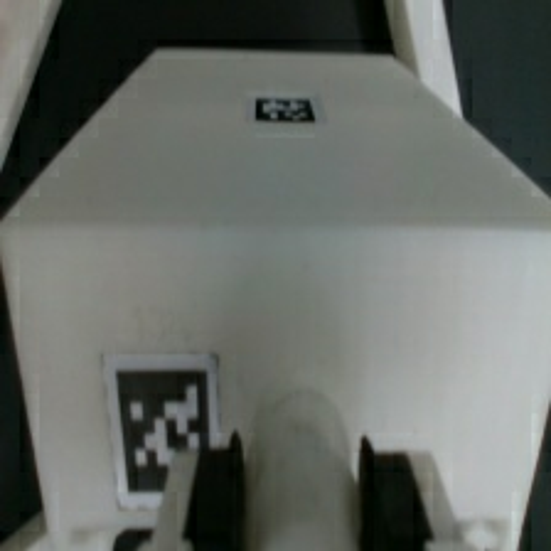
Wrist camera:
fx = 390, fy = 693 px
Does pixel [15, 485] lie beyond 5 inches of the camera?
Yes
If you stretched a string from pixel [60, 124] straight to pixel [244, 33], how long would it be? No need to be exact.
Approx. 5 inches
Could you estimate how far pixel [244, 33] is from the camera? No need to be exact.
Approx. 10 inches
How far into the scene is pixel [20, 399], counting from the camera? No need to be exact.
Approx. 10 inches
